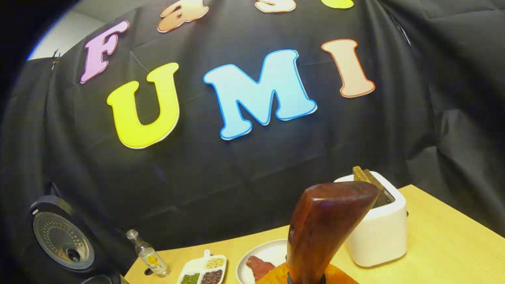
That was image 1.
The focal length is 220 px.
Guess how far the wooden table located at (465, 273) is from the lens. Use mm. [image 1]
146
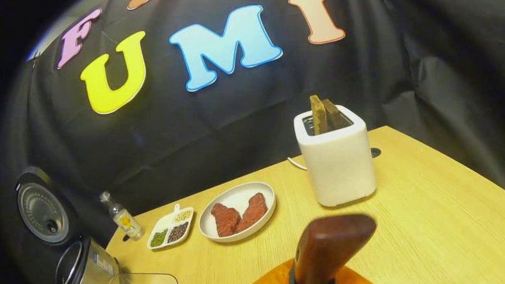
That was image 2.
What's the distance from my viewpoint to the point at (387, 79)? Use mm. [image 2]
700
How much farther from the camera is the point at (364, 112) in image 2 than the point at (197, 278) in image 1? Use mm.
314
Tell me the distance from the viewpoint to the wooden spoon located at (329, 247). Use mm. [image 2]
65
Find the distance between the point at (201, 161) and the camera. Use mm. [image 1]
757
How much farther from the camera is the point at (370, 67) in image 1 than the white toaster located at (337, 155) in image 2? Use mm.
408
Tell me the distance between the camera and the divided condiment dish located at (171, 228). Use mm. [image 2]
518
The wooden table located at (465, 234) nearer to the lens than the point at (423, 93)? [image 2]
yep
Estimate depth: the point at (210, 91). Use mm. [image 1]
751
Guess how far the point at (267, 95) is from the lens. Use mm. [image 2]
742
